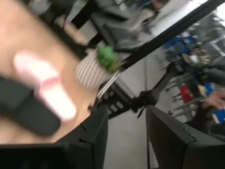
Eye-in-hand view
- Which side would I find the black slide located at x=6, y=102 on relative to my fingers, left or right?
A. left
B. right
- A.
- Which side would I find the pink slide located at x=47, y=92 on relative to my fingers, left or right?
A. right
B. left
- B.
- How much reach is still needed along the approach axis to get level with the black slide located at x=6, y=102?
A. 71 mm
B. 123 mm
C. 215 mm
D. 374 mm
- C.
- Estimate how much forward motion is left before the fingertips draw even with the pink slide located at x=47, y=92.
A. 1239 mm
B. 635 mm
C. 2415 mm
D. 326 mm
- D.
